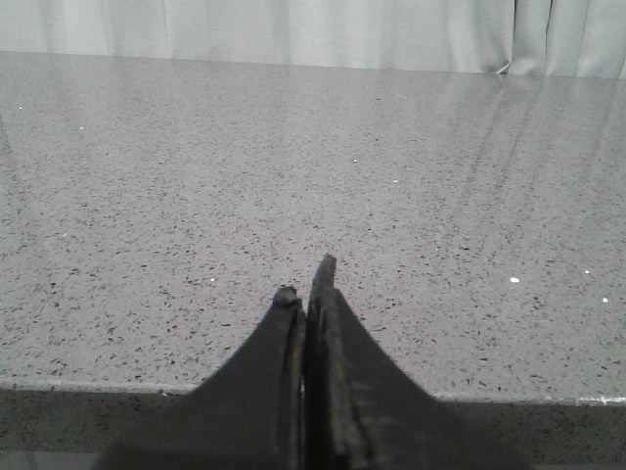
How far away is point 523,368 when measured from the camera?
0.665ft

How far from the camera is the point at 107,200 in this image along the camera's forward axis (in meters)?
0.322

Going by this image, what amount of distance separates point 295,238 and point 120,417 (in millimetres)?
135

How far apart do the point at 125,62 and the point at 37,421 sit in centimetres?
63.3

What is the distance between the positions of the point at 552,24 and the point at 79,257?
0.740 meters

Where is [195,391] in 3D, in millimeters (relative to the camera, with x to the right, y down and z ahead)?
(-17, 26, 71)

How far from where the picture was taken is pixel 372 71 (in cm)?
73.4

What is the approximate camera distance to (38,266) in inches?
9.95

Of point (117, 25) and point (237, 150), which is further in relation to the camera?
point (117, 25)

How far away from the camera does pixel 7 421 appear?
7.44 inches

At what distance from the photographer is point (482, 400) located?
187 mm

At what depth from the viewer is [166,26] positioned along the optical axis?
2.399 ft

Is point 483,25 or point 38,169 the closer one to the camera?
point 38,169

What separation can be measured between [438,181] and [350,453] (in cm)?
32.9

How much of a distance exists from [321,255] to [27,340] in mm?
146

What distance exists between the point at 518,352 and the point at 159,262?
183mm

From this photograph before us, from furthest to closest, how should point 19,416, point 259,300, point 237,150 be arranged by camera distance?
point 237,150, point 259,300, point 19,416

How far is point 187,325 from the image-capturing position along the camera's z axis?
217mm

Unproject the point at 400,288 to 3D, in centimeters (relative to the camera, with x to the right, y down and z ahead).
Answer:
(4.5, 3.9, 24.9)

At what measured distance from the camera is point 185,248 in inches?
10.78

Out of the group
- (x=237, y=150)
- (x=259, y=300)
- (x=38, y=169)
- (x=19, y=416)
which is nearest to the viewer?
(x=19, y=416)

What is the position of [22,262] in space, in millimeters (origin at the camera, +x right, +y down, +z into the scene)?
(-153, 26, 255)
